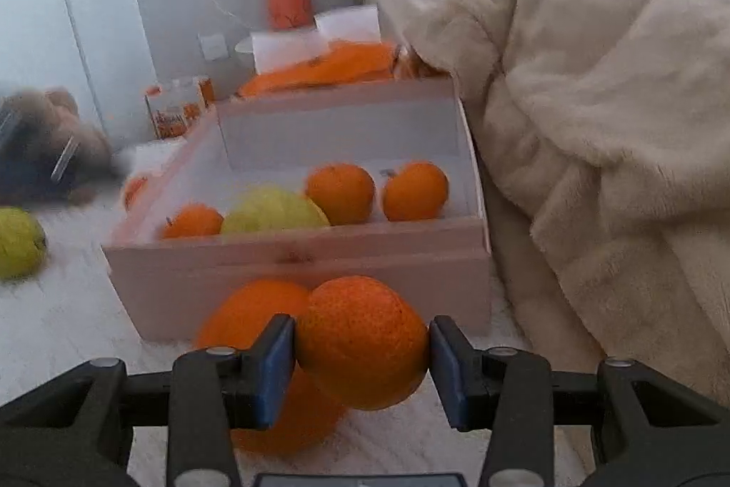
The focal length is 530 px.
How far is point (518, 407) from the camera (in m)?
0.07
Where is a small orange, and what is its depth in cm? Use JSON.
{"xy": [359, 340], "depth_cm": 11.1}
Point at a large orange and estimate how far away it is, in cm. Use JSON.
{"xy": [308, 417], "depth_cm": 19.5}
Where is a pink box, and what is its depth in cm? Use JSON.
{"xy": [379, 127], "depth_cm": 40.8}
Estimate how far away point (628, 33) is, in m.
0.24
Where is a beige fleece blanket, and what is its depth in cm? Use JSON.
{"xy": [704, 140], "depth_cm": 14.8}
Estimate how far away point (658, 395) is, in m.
0.07
